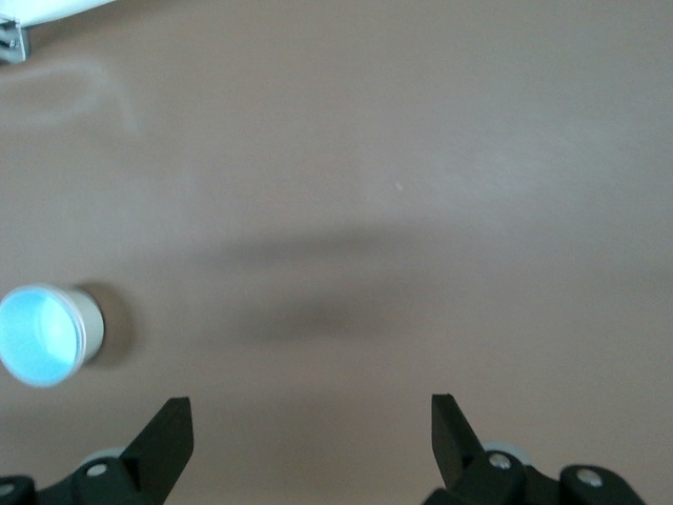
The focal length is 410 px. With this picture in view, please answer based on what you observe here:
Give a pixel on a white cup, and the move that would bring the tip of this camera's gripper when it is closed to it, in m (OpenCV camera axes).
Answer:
(94,321), offset (-0.311, 0.029, 0.366)

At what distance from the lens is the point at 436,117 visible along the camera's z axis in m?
0.43

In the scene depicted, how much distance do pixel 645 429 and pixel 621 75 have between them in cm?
36.4

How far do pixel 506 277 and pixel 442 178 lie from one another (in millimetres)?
126

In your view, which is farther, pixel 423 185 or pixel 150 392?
pixel 150 392

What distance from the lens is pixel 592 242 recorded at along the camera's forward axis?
414mm

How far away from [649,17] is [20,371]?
0.80m

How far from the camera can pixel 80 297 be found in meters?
0.53

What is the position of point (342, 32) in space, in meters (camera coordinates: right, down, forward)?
(0.003, -0.241, 0.439)

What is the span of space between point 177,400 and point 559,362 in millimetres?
418

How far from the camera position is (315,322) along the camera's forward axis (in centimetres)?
48.4

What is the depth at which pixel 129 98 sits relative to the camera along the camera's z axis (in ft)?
1.63

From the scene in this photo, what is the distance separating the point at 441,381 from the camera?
1.515 feet

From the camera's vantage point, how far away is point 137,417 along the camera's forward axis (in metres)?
0.55

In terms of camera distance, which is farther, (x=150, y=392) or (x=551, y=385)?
(x=150, y=392)

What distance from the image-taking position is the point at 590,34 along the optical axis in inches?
15.51

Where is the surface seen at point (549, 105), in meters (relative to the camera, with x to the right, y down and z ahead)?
(0.212, -0.150, 0.408)

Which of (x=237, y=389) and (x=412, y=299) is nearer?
(x=412, y=299)
